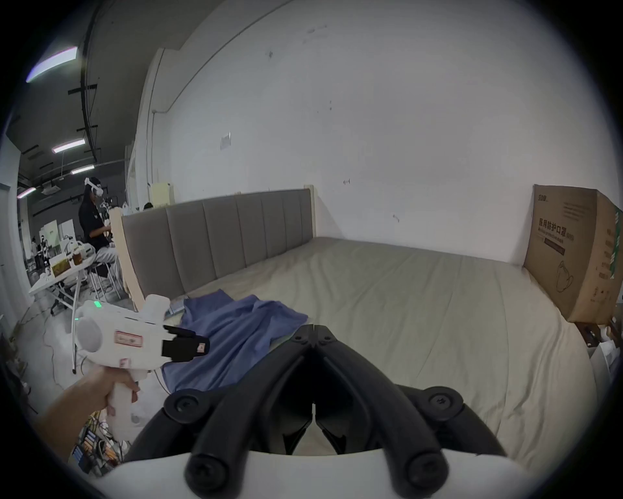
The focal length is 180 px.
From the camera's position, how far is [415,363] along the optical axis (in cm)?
30.0

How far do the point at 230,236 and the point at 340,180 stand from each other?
2.619 ft

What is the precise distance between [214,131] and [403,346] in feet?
8.46

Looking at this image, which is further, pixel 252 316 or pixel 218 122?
pixel 218 122

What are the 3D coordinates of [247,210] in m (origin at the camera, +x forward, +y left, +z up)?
(0.825, 0.302, 0.187)

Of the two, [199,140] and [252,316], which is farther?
[199,140]

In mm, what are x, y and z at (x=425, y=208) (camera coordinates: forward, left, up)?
(927, -668, 239)

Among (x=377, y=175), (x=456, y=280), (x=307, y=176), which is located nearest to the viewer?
(x=456, y=280)

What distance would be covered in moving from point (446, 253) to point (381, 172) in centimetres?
61.5

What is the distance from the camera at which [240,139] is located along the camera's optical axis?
1553 mm

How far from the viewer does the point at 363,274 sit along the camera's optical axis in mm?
725

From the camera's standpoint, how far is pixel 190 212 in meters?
0.59

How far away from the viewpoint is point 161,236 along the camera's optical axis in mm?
508

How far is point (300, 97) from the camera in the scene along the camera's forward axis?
3.633ft

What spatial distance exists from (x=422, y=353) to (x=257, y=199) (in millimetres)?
891

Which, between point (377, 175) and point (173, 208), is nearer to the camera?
point (173, 208)

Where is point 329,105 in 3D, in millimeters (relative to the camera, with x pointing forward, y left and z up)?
(1024, -129, 996)

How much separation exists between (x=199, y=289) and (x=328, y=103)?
135.9 cm

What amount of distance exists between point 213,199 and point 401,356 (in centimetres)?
81.8

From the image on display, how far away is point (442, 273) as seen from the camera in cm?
66.0

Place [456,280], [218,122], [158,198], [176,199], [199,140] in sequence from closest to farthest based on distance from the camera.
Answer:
[456,280] < [218,122] < [199,140] < [158,198] < [176,199]

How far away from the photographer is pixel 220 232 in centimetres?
72.0

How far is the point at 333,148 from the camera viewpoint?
112.3 cm
